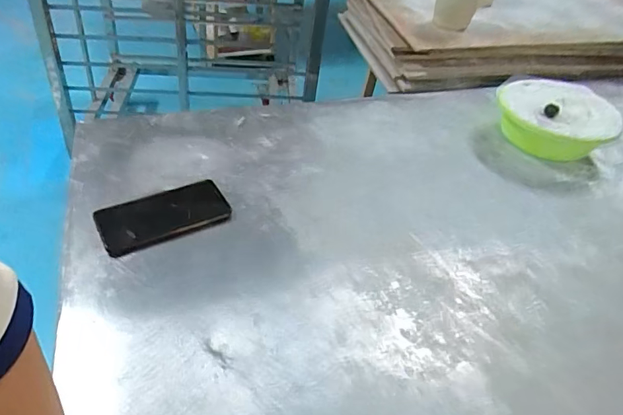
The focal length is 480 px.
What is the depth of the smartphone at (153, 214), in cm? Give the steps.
Edge pixels: (99, 236), (224, 195)
Actual span across the line of sight ≈ 16.5 cm
Apparent span = sqrt((224 - 99)^2 + (236 - 195)^2) = 132 px
Distance from the camera = focal length * actual span / apparent span = 480 * 16.5 / 132 = 60.0 cm
